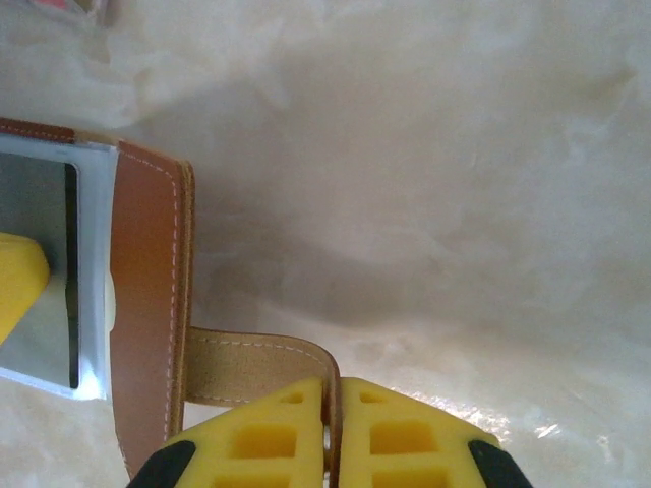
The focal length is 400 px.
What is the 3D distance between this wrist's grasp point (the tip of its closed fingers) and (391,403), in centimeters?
2.1

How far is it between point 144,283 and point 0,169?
3.28 inches

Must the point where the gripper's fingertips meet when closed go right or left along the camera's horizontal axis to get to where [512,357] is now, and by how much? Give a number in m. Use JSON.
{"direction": "right", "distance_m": 0.051}

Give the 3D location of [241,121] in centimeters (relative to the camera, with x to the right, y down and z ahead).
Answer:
(-2.6, -3.9, 12.4)

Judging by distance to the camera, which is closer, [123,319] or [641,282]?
[641,282]

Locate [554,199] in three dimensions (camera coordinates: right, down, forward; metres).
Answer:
(0.058, -0.012, 0.100)

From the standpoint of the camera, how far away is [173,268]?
10.8cm

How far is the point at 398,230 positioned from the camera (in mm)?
114

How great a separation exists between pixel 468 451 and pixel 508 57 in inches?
3.53

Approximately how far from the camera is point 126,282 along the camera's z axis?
4.96 inches

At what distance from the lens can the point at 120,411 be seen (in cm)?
13.6

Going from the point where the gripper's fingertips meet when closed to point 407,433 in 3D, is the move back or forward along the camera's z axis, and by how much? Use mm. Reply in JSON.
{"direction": "back", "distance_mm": 22}

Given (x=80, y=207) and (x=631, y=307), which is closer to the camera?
(x=631, y=307)

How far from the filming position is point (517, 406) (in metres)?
0.111

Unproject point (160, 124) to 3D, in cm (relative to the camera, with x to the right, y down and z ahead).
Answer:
(-5.6, -4.2, 13.4)

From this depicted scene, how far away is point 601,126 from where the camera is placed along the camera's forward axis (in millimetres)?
94

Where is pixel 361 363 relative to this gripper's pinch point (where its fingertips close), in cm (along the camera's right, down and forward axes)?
(1.1, 0.1, 3.1)

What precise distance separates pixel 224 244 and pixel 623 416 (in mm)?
124

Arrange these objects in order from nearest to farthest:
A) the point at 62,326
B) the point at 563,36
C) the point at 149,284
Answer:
1. the point at 563,36
2. the point at 149,284
3. the point at 62,326

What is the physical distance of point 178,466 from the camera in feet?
0.188

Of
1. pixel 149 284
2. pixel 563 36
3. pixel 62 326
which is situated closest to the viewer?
pixel 563 36

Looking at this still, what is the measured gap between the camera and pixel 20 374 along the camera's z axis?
159 mm

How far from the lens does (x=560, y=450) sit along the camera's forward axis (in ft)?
0.358

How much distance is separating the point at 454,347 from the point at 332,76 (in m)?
0.084

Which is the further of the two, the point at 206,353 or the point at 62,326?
the point at 62,326

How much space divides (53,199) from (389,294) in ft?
0.395

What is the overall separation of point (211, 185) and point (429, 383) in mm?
93
